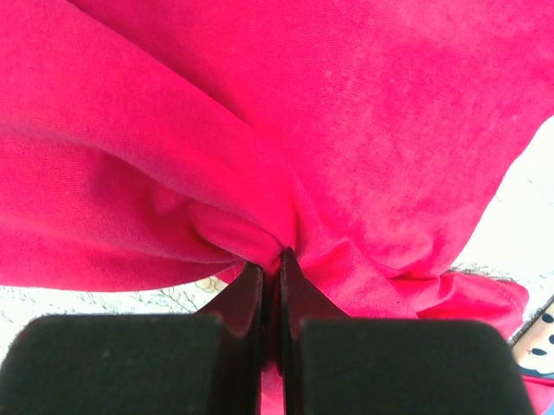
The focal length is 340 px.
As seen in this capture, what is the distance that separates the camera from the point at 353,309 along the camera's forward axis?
157 millimetres

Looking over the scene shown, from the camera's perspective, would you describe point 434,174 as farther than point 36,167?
Yes

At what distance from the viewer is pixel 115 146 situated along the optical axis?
0.108 metres

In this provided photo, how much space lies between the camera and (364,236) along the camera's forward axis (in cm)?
16.1

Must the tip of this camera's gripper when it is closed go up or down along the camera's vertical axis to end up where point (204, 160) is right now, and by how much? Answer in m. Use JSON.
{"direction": "up", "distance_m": 0.037}

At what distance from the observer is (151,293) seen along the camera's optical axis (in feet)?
0.587

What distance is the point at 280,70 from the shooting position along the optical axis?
122 mm

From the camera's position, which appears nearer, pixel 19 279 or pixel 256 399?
pixel 256 399

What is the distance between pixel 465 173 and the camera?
162 millimetres

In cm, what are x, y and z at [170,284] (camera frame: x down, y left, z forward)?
(3.0, 4.5, 14.2)

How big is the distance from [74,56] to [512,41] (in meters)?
0.161

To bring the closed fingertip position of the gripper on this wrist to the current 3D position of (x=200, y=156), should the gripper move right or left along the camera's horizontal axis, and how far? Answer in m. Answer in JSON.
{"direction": "left", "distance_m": 0.025}

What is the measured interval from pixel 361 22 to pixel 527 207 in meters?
0.153

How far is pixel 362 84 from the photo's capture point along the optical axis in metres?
0.130

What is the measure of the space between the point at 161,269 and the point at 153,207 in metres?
0.028

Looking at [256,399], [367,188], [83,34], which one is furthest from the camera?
[367,188]

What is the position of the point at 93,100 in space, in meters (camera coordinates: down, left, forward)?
(-0.034, 0.056, 0.103)

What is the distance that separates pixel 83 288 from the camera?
136 millimetres

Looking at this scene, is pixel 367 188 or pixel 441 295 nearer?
pixel 367 188

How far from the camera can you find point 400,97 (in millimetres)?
137

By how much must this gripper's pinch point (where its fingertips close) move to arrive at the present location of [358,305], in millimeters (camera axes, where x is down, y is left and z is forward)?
(25, -39, 8)

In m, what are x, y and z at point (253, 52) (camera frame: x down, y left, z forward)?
(-0.055, 0.008, 0.117)

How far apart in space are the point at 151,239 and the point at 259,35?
0.082 meters

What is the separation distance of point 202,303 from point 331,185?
0.328 feet

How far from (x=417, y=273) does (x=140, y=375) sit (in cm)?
17.8

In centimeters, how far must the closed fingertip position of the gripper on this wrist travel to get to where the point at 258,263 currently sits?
2.8

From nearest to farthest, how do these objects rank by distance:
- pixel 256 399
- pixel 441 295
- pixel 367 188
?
pixel 256 399 < pixel 367 188 < pixel 441 295
